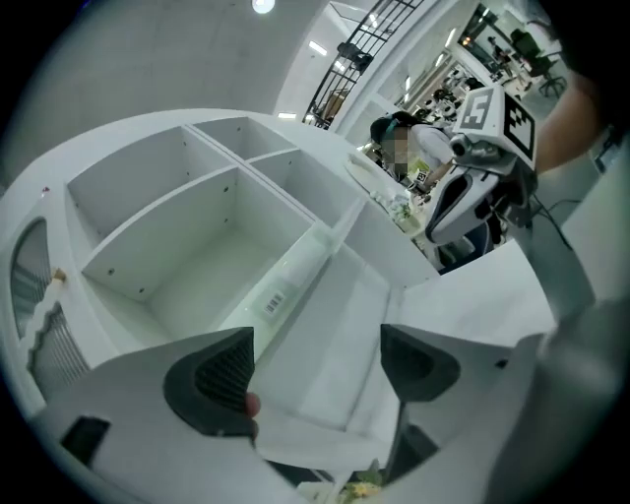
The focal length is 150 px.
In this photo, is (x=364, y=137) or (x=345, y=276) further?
(x=364, y=137)

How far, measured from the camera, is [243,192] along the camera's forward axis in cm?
36.0

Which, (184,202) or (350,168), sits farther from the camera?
(350,168)

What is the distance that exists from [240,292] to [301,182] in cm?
48.1

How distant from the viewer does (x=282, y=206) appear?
1.102 feet

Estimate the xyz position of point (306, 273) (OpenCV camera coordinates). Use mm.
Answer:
(-17, 33, 216)

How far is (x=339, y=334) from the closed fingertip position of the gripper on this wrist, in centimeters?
46.6

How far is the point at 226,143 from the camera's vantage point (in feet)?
1.63

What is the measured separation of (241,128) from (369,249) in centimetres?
80.9

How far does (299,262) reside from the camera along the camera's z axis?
0.22 metres

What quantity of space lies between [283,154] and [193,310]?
0.55 metres

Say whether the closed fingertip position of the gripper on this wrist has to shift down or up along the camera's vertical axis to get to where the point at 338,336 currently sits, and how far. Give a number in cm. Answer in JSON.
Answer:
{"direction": "down", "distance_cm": 25.6}

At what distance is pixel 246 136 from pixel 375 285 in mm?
939

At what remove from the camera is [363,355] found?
0.50 metres

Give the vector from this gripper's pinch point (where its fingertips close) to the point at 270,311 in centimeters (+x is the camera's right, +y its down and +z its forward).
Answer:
(-6.7, 2.2, 6.1)

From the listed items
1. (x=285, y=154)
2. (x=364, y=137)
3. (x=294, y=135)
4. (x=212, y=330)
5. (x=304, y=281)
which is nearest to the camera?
(x=304, y=281)

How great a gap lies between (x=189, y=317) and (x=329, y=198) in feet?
2.04

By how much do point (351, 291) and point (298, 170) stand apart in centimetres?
55.3

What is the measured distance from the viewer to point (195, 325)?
30.2 cm

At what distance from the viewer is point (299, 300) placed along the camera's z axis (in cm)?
20.7

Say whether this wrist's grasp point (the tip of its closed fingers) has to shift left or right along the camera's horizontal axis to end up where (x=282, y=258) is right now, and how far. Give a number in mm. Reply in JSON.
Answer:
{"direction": "left", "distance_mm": 61}

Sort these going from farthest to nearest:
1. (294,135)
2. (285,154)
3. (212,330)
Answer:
(294,135), (285,154), (212,330)

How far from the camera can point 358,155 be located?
1745 mm

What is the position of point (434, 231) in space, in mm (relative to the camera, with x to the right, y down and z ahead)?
(133, -21, 143)

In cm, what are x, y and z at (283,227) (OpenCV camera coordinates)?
(-9.2, -6.0, 38.4)

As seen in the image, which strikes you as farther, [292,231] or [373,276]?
[373,276]

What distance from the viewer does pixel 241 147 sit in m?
0.58
